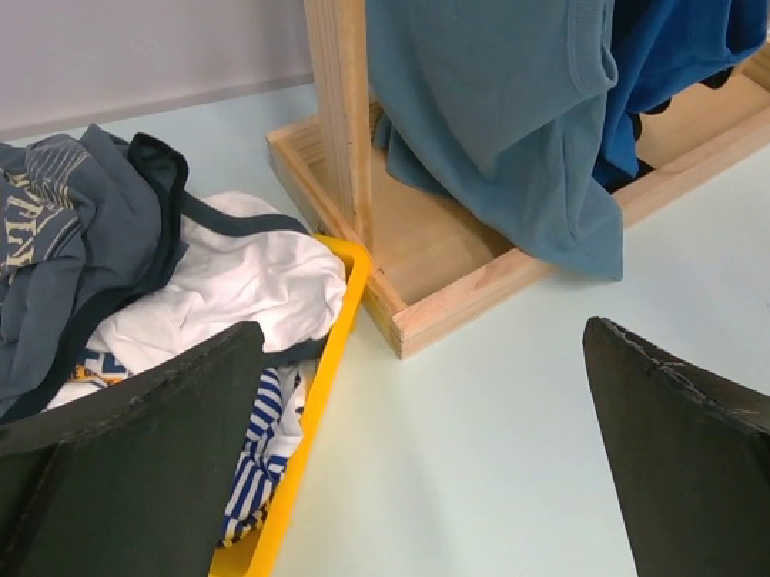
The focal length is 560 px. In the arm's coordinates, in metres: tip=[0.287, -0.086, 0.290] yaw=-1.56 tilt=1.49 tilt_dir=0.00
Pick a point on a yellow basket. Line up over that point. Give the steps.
Yellow basket: pixel (241, 569)
Where the gripper would land: (407, 530)
Offset right in the image ≈ -0.094 m
Offset up in the image ≈ -0.031 m
Image right, in the arm's axes = (cos(yaw), sin(yaw)) = (cos(-1.56), sin(-1.56)) = (0.011, -1.000)
Image up, in the arm's axes = (-sin(yaw), cos(yaw)) = (1.000, 0.011)
Move = offset right * image right + offset up * image up = -0.094 * (0.011, -1.000) + (-0.031) * (1.000, 0.011) = (-0.032, 0.094) m
Target = tip + move = (0.287, -0.086) + (-0.032, 0.094) = (0.255, 0.008) m
Distance to move = sqrt((-0.032)^2 + 0.094^2) = 0.099 m
Lined up to begin with (within 0.02 m)? 0.099 >= 0.02, so no
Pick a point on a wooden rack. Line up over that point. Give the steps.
Wooden rack: pixel (444, 267)
Where the gripper would land: (407, 530)
Offset right in the image ≈ 0.029 m
Offset up in the image ≈ 0.214 m
Image right, in the arm's axes = (cos(yaw), sin(yaw)) = (cos(-1.56), sin(-1.56)) = (0.011, -1.000)
Image up, in the arm's axes = (-sin(yaw), cos(yaw)) = (1.000, 0.011)
Move = offset right * image right + offset up * image up = 0.029 * (0.011, -1.000) + 0.214 * (1.000, 0.011) = (0.214, -0.027) m
Target = tip + move = (0.287, -0.086) + (0.214, -0.027) = (0.501, -0.113) m
Distance to move = sqrt(0.214^2 + (-0.027)^2) = 0.216 m
Lined up to begin with (within 0.02 m)? 0.216 >= 0.02, so no
